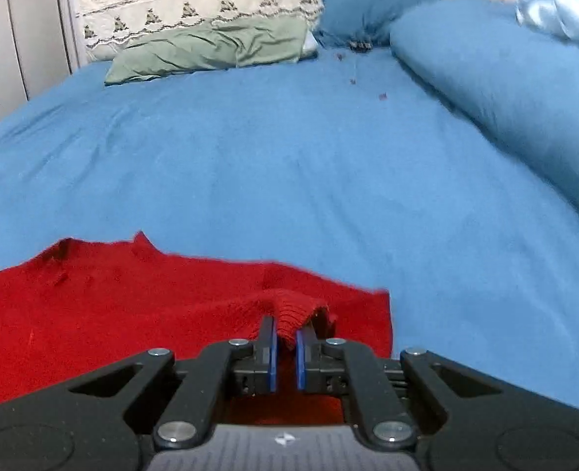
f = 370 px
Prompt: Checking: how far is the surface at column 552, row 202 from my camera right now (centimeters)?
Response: 31.3

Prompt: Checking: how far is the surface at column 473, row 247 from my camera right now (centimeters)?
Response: 28.2

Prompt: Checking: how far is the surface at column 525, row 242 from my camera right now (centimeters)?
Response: 27.7

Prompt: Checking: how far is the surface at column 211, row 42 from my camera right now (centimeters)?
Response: 92.6

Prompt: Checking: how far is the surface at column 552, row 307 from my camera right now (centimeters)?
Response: 22.0

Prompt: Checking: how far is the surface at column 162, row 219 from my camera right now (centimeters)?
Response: 35.0

